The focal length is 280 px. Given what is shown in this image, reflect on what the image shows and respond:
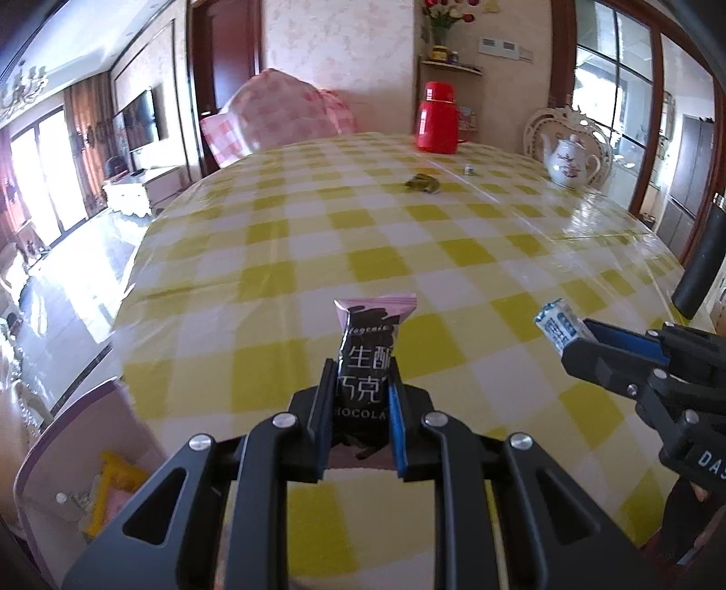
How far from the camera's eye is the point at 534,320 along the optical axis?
0.227 m

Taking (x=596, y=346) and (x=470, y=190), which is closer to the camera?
(x=596, y=346)

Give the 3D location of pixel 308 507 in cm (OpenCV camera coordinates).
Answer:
(-2.9, 11.4, 11.9)

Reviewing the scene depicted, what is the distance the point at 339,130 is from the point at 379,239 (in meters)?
1.276

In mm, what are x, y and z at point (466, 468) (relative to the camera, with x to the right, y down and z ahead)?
(26, 43, 57)

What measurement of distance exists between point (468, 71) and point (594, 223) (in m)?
1.218

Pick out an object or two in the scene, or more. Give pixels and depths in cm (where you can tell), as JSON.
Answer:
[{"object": "red thermos", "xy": [437, 118], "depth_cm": 68.6}, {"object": "pale box", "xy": [59, 468]}, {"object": "white teapot", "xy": [571, 163], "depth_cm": 55.5}, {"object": "yellow checked table", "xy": [409, 254], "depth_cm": 30.4}, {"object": "green wrapped snack", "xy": [423, 184], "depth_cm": 46.1}, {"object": "white snack", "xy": [556, 322], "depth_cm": 10.9}]

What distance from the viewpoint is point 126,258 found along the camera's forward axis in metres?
1.817

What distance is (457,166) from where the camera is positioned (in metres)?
0.636

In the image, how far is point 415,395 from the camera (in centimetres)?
9.5

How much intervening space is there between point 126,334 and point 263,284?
0.158m

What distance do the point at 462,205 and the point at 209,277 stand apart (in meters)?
0.387

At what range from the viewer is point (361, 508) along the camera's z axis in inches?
4.70

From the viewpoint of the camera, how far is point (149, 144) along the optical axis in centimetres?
231.1

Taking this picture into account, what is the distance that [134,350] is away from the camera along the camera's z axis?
191 millimetres

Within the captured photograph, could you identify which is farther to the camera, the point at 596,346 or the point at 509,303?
the point at 509,303

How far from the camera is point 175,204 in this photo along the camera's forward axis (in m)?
0.465
